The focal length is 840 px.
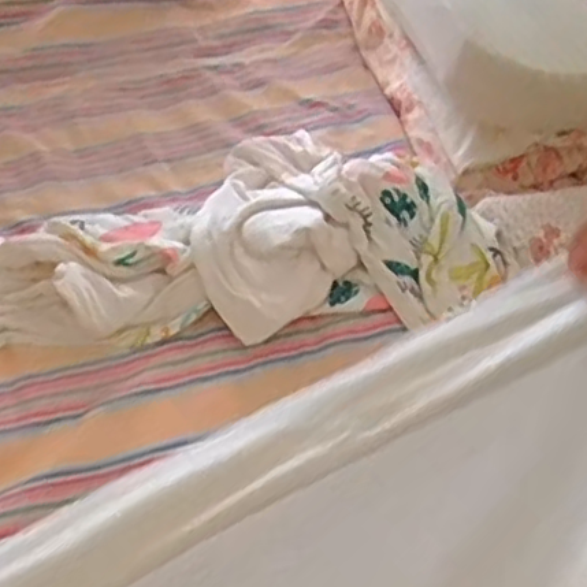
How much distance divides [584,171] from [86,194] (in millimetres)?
790

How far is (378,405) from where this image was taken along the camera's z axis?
0.308 meters

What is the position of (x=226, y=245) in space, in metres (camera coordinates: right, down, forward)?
(-0.089, -0.064, 1.158)

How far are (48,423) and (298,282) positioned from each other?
1.182 ft

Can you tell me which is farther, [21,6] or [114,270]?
[21,6]

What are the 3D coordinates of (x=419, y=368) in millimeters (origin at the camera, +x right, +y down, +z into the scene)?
(47, 28, 310)

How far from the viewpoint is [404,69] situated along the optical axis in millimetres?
1458

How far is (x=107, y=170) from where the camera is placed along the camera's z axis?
1388 millimetres

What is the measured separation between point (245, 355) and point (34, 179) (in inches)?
20.03

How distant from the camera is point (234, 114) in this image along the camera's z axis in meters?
1.468

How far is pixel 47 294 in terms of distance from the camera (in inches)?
44.78

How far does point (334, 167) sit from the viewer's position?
1.252 metres

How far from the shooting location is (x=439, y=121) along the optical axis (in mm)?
1360

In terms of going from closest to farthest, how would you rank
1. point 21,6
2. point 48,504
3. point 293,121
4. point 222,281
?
point 48,504, point 222,281, point 293,121, point 21,6

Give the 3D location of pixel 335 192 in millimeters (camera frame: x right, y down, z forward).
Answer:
(61, -142, 1190)

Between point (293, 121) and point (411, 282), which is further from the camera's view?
point (293, 121)

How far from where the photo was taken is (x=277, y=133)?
1.411 m

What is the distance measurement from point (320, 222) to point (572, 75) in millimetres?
440

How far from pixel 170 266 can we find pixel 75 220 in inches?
5.77

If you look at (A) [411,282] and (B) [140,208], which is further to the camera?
(B) [140,208]

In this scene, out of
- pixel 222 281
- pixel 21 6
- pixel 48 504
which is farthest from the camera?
pixel 21 6

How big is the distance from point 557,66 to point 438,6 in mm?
205

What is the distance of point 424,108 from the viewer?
1.401 metres
